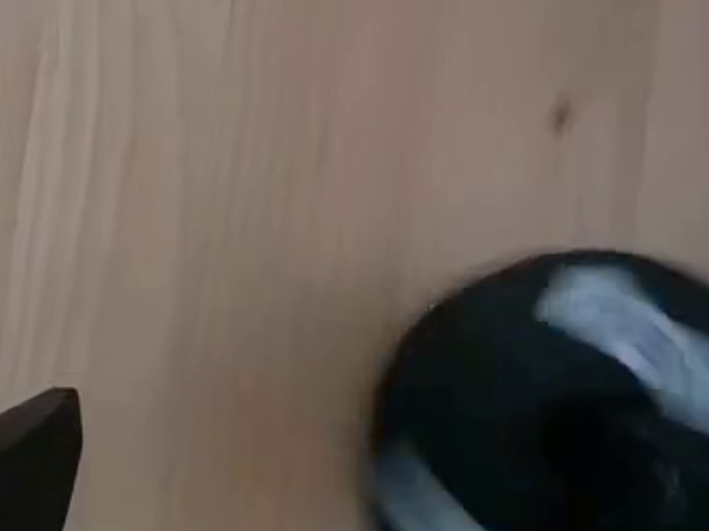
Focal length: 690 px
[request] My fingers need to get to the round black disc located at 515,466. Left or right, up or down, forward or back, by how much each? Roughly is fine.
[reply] It's 30mm right, 7mm down and 2mm back.
